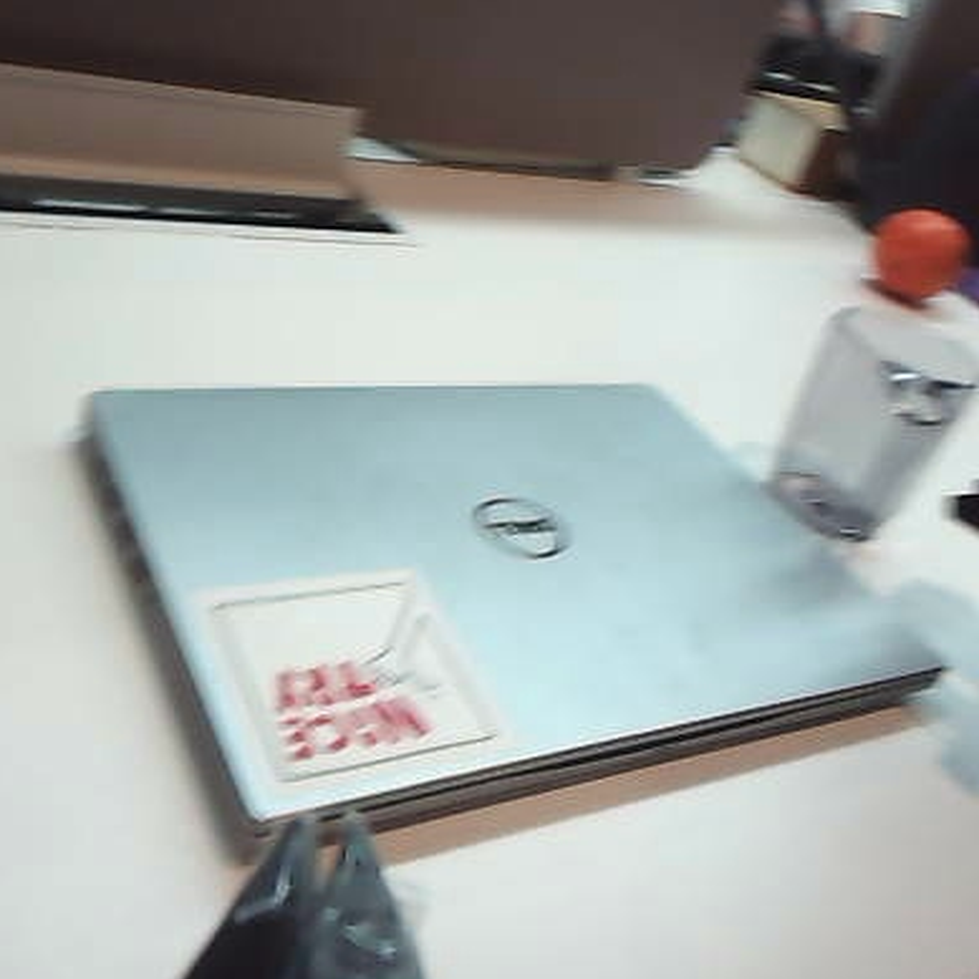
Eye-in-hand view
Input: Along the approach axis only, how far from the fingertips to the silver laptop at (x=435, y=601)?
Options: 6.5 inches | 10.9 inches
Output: 10.9 inches
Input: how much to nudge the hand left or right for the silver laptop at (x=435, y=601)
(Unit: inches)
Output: 0.2 inches right
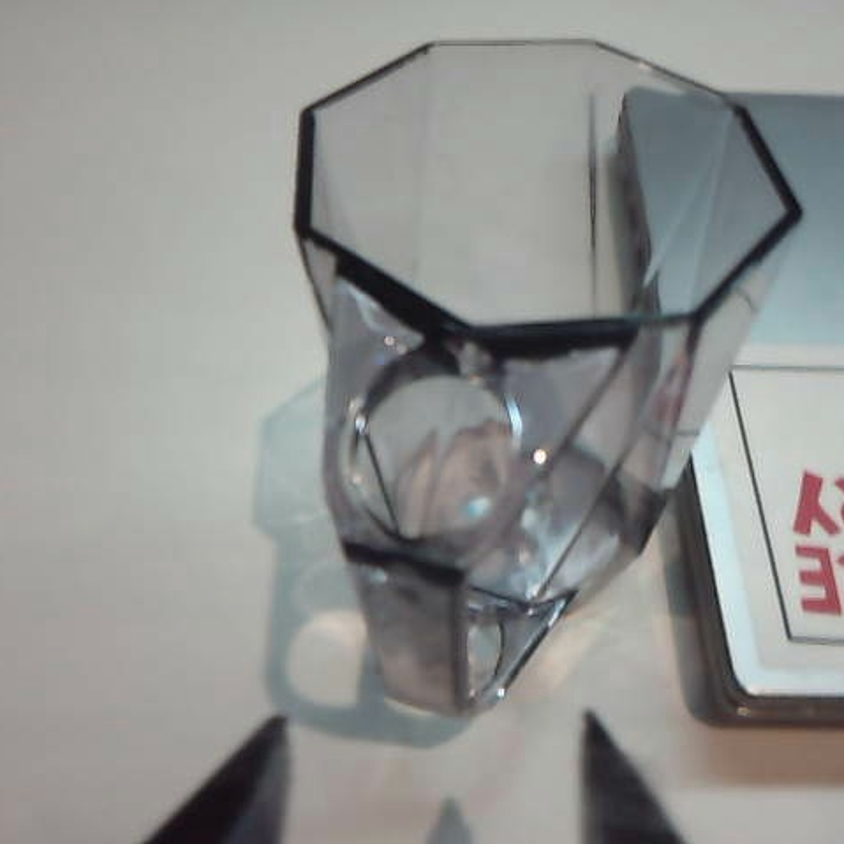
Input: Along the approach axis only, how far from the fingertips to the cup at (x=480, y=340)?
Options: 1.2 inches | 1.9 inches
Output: 1.2 inches
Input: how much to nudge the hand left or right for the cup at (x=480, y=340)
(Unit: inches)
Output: 0.2 inches right
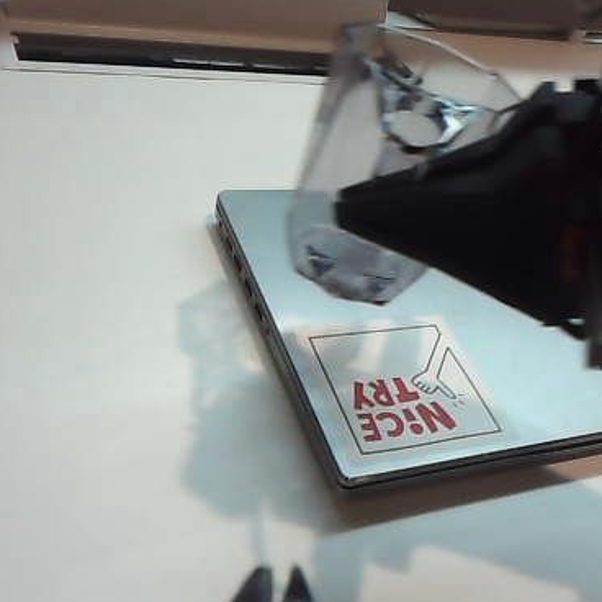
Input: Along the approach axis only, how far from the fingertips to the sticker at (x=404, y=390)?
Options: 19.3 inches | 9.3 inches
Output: 9.3 inches
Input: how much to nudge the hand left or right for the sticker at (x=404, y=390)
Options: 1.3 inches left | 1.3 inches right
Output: 1.3 inches right
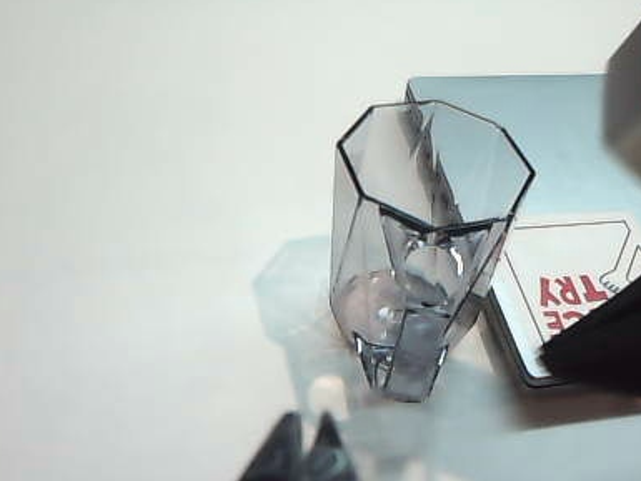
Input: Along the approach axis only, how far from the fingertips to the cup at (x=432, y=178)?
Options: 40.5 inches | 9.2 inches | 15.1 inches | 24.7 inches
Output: 9.2 inches
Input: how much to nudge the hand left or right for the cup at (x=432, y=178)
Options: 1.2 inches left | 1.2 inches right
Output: 1.2 inches right
